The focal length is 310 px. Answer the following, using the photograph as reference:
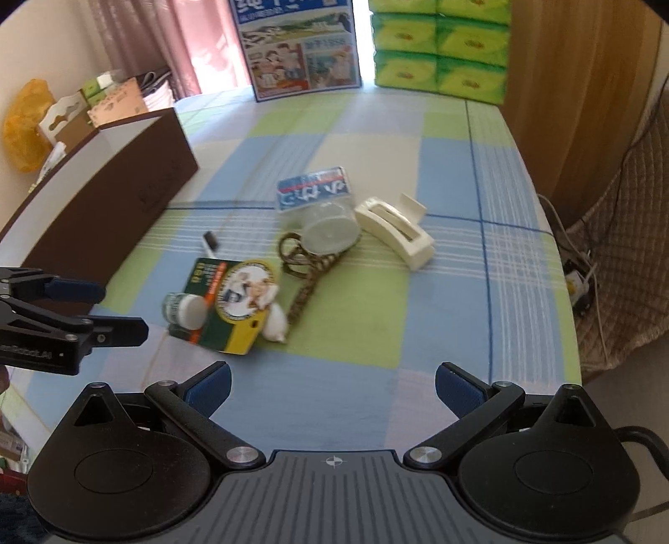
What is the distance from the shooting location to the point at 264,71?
49.4cm

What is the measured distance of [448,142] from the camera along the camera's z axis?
0.395 m

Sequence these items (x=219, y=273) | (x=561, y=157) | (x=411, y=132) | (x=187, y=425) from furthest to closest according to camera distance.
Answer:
1. (x=561, y=157)
2. (x=411, y=132)
3. (x=219, y=273)
4. (x=187, y=425)

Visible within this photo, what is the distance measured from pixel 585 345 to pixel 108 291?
857 mm

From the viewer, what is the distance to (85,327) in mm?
130

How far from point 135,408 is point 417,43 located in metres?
0.628

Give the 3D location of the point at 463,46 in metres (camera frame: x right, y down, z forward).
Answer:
(0.227, -0.424, 0.388)

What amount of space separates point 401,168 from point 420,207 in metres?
0.118

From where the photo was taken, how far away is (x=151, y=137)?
0.328 m

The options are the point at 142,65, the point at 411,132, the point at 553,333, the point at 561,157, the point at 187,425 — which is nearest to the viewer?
the point at 187,425

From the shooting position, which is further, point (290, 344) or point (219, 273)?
point (219, 273)

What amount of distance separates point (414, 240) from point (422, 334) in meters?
0.085

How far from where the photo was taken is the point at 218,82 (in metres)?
1.342

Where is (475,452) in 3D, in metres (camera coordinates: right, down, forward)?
(0.030, 0.035, 0.055)

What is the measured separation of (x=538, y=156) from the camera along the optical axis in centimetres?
62.1

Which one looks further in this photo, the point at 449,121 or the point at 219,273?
the point at 449,121

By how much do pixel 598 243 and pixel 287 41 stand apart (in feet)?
2.825

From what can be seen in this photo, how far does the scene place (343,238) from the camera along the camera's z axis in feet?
0.845

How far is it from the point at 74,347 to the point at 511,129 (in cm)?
83.9

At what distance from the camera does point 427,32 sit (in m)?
0.394

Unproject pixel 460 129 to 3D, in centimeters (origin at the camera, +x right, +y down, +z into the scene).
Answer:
(19.7, -24.7, 41.2)

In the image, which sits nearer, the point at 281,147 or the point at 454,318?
the point at 454,318

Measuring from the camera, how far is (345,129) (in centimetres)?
44.0
